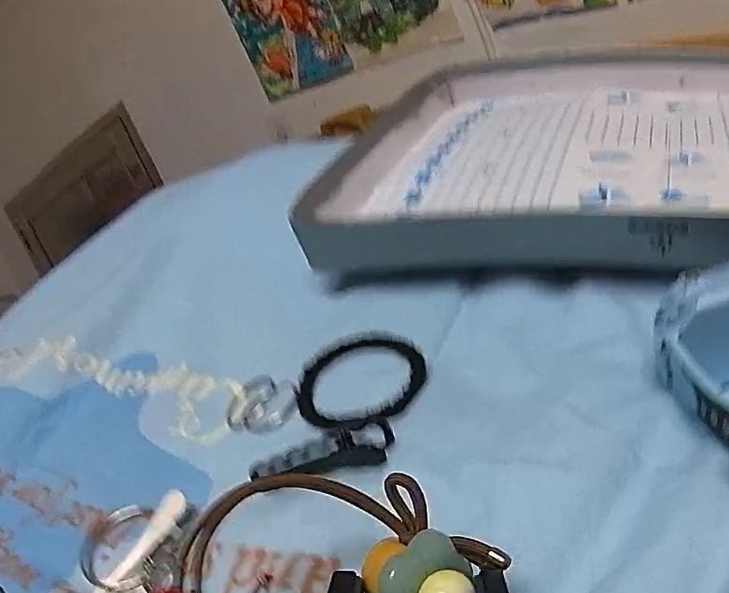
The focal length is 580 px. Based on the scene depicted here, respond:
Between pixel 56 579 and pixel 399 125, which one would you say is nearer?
pixel 56 579

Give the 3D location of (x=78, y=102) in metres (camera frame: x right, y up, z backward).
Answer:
(-0.906, 0.677, -1.628)

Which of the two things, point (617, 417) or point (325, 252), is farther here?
point (325, 252)

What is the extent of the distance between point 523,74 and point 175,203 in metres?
0.305

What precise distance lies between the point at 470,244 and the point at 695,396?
0.126 metres

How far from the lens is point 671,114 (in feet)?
1.103

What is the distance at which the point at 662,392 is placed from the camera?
16.8cm

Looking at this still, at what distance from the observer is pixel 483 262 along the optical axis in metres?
0.257

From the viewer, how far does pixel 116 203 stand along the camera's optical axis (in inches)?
70.25

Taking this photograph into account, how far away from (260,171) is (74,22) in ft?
4.986

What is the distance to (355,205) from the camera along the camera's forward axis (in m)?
0.349

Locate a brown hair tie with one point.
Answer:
(265,543)

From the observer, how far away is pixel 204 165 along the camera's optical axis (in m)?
1.558

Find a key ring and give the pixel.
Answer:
(125,552)

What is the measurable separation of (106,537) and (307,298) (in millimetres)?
170

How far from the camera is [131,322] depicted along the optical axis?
13.95 inches

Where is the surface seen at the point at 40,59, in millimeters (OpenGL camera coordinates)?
(-1067, 864, -1598)

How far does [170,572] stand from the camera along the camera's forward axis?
0.595 ft

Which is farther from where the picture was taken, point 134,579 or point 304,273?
point 304,273
